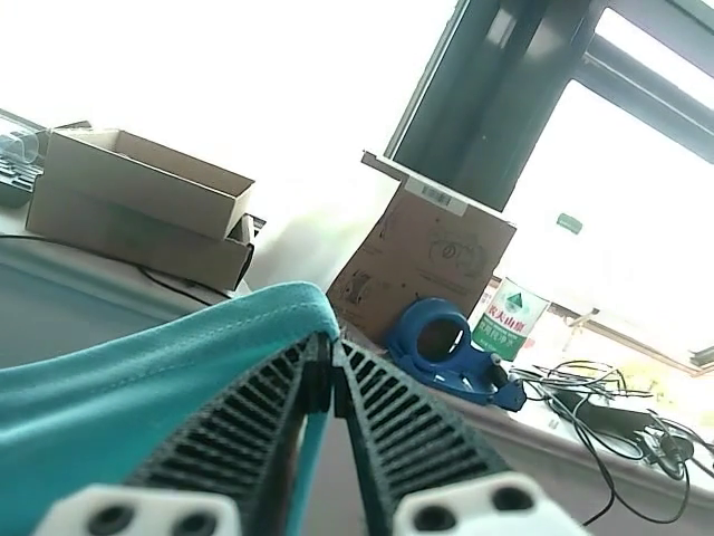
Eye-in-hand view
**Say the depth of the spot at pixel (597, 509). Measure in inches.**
about 24.4 inches

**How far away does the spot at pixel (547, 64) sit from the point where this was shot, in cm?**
about 70.6 centimeters

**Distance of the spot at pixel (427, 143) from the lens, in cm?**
about 73.9 centimeters

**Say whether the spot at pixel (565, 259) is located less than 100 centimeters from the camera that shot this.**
yes

